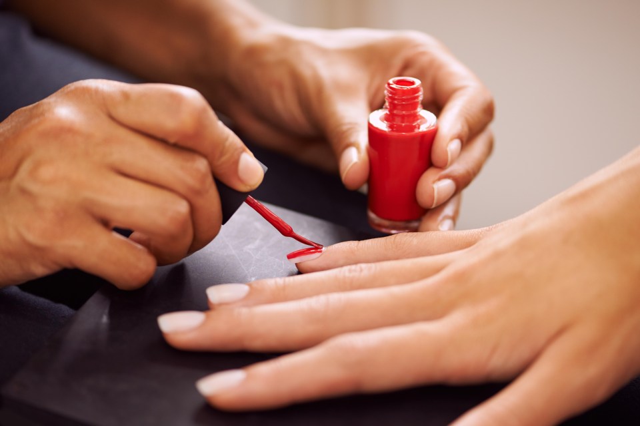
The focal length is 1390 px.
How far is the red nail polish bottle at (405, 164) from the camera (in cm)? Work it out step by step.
Opposite edges: (403, 77), (401, 232)
Real size: about 5.8 cm
Size in the image = sqrt((403 - 401)^2 + (232 - 77)^2) = 155 px
Depth = focal length * real size / size in the image = 1390 * 5.8 / 155 = 52.0 cm
